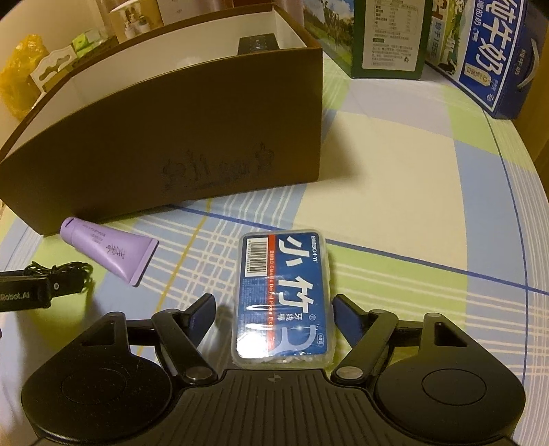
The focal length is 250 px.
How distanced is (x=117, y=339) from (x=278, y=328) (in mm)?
73

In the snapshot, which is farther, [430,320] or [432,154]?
[432,154]

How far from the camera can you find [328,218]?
0.195 metres

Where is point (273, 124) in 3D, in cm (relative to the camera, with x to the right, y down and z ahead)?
(0.0, -7.5, 15.8)

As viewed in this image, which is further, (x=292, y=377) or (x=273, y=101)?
(x=273, y=101)

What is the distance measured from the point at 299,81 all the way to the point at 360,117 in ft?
0.515

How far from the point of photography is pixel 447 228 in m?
0.178

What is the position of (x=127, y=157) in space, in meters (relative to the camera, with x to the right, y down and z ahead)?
(-0.109, -0.060, 0.162)

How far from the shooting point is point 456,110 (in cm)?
26.2

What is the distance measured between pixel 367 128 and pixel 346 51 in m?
0.156

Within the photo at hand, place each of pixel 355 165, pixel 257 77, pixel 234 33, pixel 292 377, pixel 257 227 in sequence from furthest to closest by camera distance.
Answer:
pixel 234 33 > pixel 355 165 > pixel 257 227 > pixel 257 77 > pixel 292 377

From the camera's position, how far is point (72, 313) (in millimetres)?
173

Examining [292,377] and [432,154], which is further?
[432,154]

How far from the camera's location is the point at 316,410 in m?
0.045

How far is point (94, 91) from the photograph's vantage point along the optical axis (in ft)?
0.960

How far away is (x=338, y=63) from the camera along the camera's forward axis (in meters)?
0.333

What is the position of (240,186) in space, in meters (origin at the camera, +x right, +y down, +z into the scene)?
(-0.028, -0.042, 0.209)

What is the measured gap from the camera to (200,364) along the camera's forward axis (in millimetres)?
62

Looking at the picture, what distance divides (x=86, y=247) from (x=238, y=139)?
0.162m

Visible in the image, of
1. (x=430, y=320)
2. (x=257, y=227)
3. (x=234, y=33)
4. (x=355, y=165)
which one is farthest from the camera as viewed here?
(x=234, y=33)

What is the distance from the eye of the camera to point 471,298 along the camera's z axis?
147 mm

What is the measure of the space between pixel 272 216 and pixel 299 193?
0.031m

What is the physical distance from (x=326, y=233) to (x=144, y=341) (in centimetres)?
14.5
